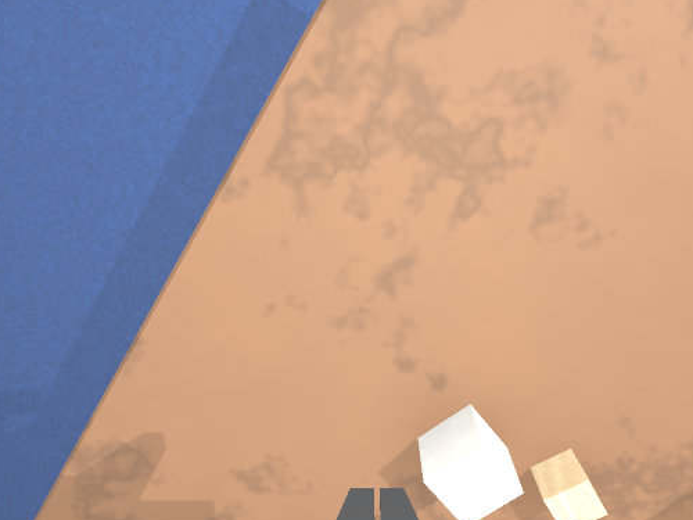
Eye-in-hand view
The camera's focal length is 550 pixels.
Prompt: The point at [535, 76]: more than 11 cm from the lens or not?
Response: yes

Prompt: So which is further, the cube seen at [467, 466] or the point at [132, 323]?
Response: the point at [132, 323]

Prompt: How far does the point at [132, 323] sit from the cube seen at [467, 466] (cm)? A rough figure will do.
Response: about 117 cm

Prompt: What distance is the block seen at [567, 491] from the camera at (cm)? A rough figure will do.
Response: about 25 cm

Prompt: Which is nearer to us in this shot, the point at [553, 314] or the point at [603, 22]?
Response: the point at [603, 22]

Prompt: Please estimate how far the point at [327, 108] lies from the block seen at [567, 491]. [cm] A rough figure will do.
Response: about 20 cm

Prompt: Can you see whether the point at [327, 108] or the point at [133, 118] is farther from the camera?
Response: the point at [133, 118]

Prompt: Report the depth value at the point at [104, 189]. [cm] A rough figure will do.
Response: about 117 cm

